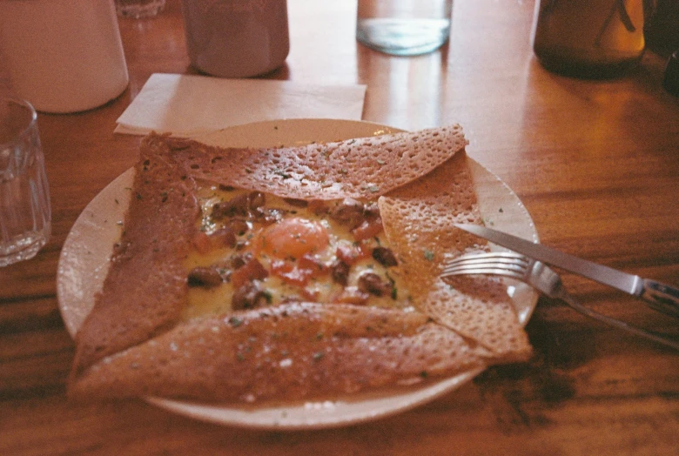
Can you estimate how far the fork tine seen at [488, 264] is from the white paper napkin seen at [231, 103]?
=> 0.282 metres or so.
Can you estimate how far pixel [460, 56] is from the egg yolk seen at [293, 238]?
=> 0.336 metres or so.
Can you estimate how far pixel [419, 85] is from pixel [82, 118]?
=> 0.266 metres or so.
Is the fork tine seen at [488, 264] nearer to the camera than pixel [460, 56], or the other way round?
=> The fork tine seen at [488, 264], I think.
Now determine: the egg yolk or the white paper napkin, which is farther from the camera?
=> The white paper napkin is further away.
